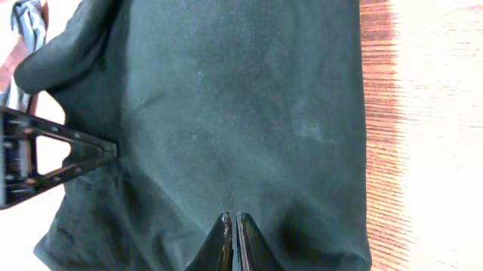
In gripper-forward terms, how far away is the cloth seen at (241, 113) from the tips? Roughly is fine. It's 3 in.
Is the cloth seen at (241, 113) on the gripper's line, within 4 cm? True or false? True.
